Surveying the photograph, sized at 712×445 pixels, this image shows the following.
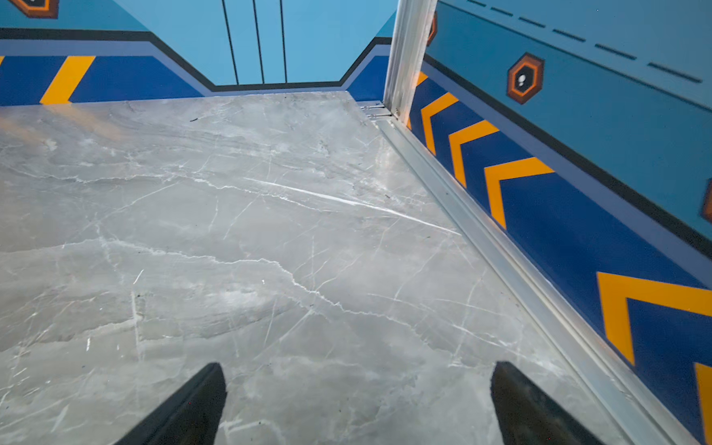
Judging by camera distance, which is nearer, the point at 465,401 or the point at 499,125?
the point at 465,401

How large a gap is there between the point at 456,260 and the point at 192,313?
0.22 m

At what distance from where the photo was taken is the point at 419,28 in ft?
1.36

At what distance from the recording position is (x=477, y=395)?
177mm

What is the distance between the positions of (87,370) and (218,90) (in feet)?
1.20

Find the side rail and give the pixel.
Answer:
(502,255)

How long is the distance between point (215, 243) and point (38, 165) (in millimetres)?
214

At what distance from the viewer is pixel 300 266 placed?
8.91 inches

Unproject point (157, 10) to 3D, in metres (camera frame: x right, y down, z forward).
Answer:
(-0.240, -0.240, 0.329)

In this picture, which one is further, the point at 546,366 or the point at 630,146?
the point at 630,146

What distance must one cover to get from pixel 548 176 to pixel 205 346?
0.34m

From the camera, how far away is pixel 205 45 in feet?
1.20

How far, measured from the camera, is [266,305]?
201 mm

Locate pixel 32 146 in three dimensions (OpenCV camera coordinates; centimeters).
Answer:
(-34.2, -7.5, 28.8)

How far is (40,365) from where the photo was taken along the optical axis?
160 millimetres

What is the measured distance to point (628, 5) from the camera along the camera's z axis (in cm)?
21.2

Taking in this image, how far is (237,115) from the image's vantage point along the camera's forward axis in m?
0.38

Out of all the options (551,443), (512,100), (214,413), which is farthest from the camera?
(512,100)
